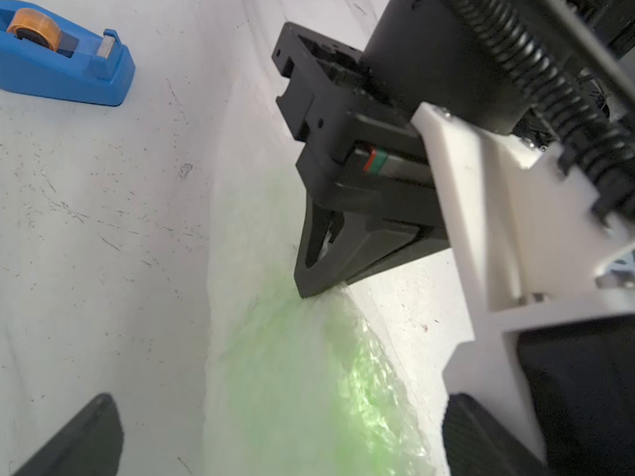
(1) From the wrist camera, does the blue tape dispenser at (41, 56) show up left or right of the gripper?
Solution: Left for the blue tape dispenser at (41, 56).
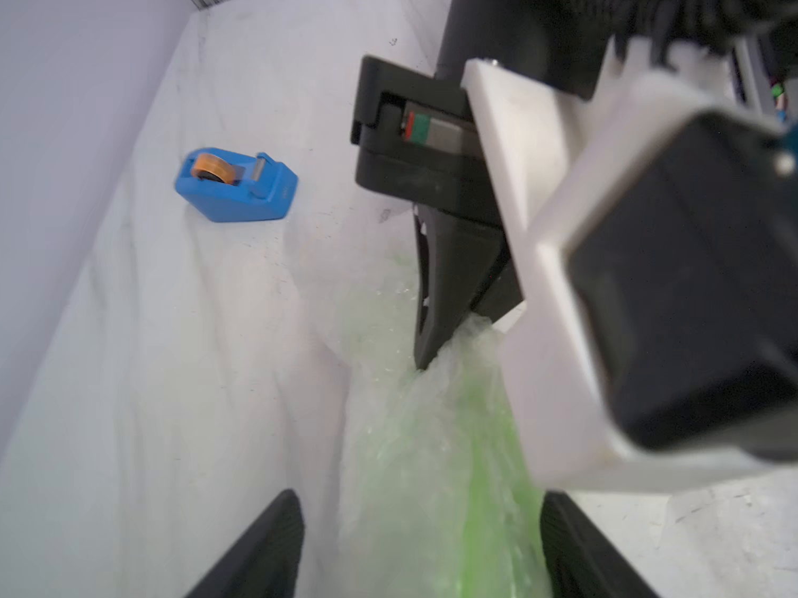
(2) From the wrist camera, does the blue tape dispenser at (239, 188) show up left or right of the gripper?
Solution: Left for the blue tape dispenser at (239, 188).
